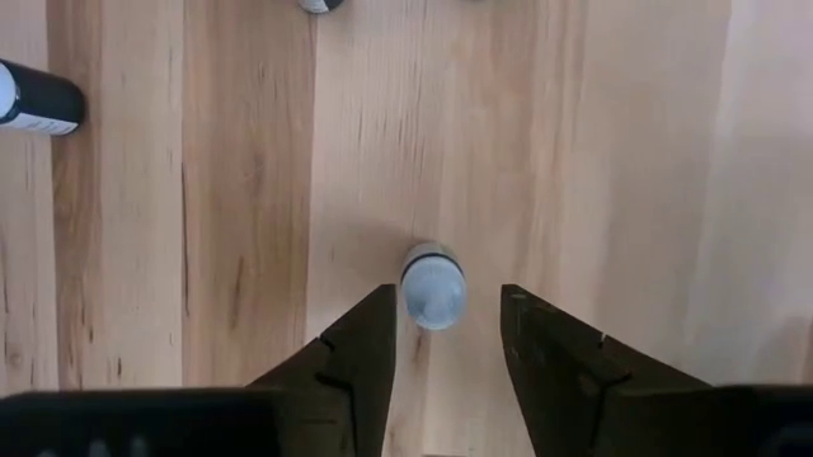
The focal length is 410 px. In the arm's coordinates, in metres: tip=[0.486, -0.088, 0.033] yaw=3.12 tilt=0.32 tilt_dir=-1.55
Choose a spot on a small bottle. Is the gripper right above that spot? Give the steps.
Small bottle: pixel (433, 284)
Going straight down, the gripper lands at: (452, 299)
Gap right in the image ≈ -0.005 m
Gap up in the image ≈ 0.005 m
Image right, in the arm's axes = (cos(yaw), sin(yaw)) = (cos(3.12), sin(3.12)) = (-1.000, 0.022)
Image up, in the arm's axes = (-sin(yaw), cos(yaw)) = (-0.022, -1.000)
Move = gap right × image right + gap up × image up = -0.005 × (-1.000, 0.022) + 0.005 × (-0.022, -1.000) = (0.005, -0.005) m
Goal = tip + move = (0.486, -0.088) + (0.005, -0.005) = (0.491, -0.093) m
Distance to move = √(0.005² + (-0.005)²) = 0.007 m
Lined up (within 0.02 m)? 0.007 < 0.02, so yes
